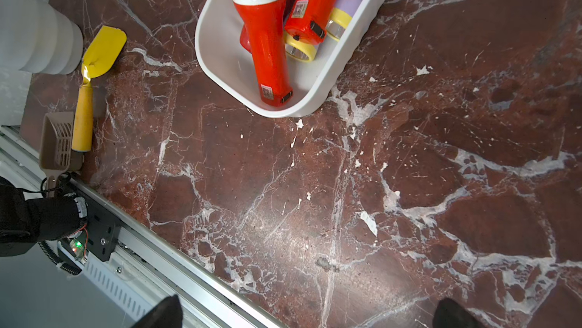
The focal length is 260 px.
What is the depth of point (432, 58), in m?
0.262
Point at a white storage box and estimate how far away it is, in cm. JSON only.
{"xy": [224, 58], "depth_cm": 31.2}
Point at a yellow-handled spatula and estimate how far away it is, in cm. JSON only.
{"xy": [108, 43], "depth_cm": 41.5}
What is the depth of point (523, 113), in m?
0.234
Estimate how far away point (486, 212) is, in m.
0.242
